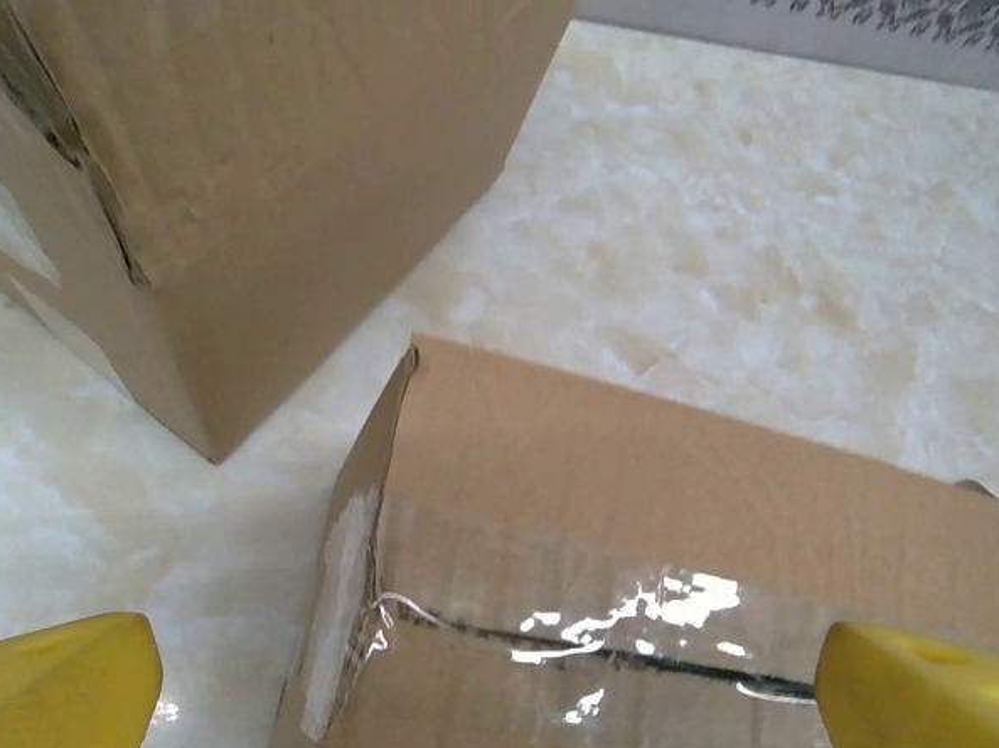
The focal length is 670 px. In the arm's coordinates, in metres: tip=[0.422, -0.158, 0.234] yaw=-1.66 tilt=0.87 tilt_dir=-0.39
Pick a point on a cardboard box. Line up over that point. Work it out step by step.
Cardboard box: pixel (229, 172)
Going straight down, the gripper lands at: (317, 656)
Gap right in the picture ≈ -0.049 m
Gap up in the picture ≈ 0.097 m
Picture right, in the arm's axes = (cos(yaw), sin(yaw)) = (cos(-1.66), sin(-1.66)) = (-0.089, -0.996)
Picture up, in the arm's axes = (-sin(yaw), cos(yaw)) = (0.996, -0.089)
Move = gap right * picture right + gap up * picture up = -0.049 * (-0.089, -0.996) + 0.097 * (0.996, -0.089) = (0.101, 0.040) m
Target = tip + move = (0.422, -0.158) + (0.101, 0.040) = (0.523, -0.118) m
Distance to move = sqrt(0.101^2 + 0.040^2) = 0.109 m
Already lined up (within 0.02 m)? 0.109 >= 0.02, so no
